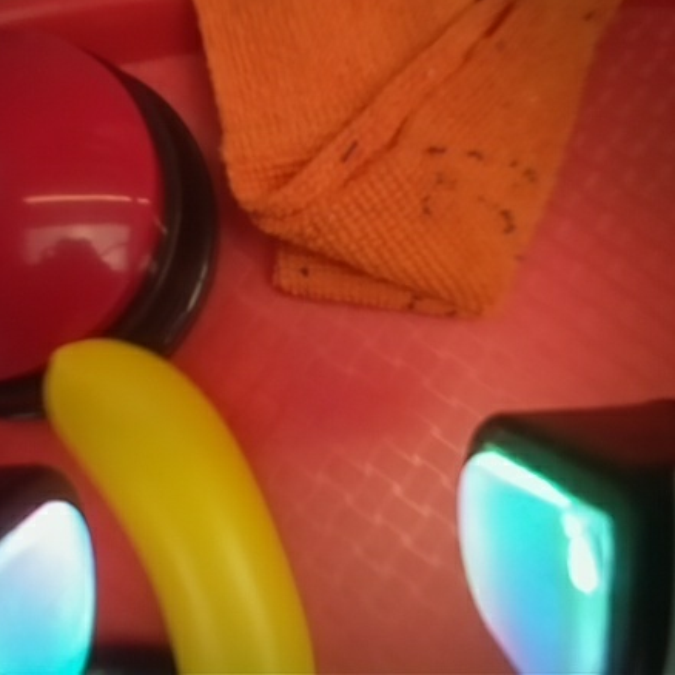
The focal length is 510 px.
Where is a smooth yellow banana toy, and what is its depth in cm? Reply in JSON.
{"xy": [154, 444], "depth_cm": 8.8}
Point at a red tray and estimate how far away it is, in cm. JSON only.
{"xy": [654, 290], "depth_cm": 12.7}
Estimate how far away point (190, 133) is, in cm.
11.4
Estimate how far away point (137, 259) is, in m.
0.09
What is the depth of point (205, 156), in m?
0.12
